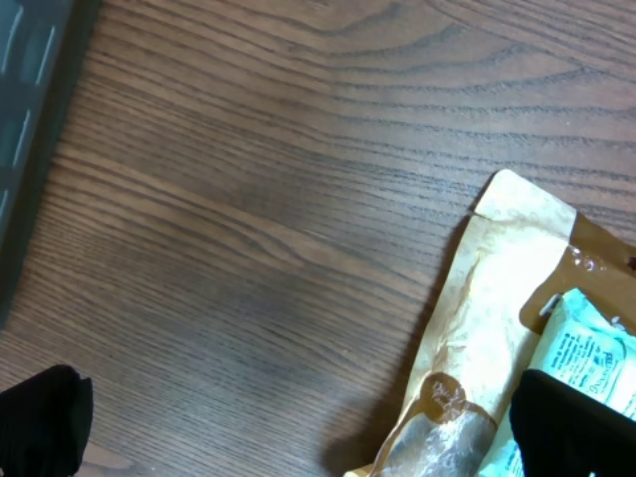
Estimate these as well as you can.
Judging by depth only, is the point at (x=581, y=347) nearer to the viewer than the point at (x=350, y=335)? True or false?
true
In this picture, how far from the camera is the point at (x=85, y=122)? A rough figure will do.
It's 22 centimetres away.
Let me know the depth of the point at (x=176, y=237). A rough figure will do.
Looks like 23 centimetres.
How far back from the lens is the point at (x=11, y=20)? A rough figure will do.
Roughly 15 centimetres.
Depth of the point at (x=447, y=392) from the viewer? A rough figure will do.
20 centimetres or so.
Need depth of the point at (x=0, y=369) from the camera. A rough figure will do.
24 centimetres, roughly.
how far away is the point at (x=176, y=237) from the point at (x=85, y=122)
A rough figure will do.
I get 8 centimetres.
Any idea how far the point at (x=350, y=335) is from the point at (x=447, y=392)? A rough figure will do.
My estimate is 5 centimetres.
